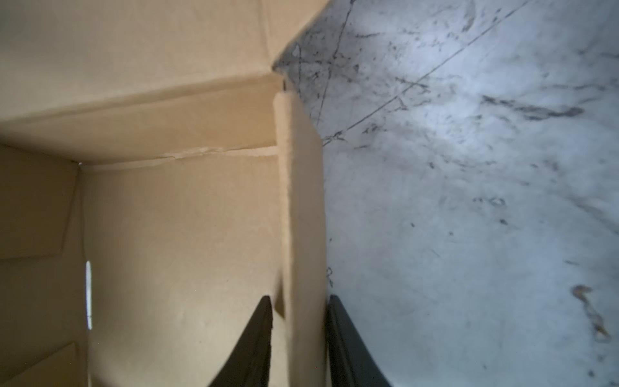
Given 65 millimeters, is pixel x=479, y=361 nearer the camera than that? nope
Taking depth into account, what's the distance between pixel x=306, y=99 and pixel x=255, y=353? A rough figure will do. 93 millimeters
i need the depth for pixel x=255, y=353
A rough figure will do. 66 millimeters
